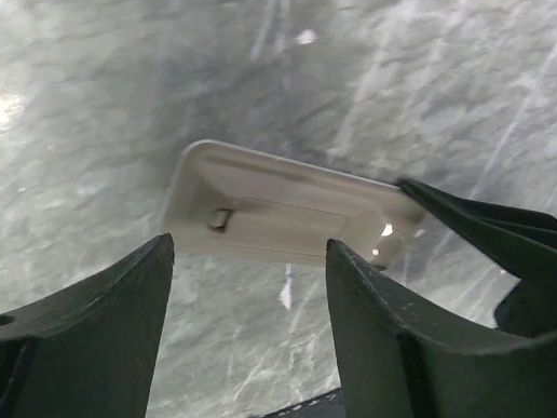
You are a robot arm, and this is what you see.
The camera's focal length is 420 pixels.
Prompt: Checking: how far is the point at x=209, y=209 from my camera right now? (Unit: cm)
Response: 17.5

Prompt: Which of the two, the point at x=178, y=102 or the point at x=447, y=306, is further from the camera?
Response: point at x=447, y=306

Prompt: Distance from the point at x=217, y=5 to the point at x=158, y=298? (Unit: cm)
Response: 10.1

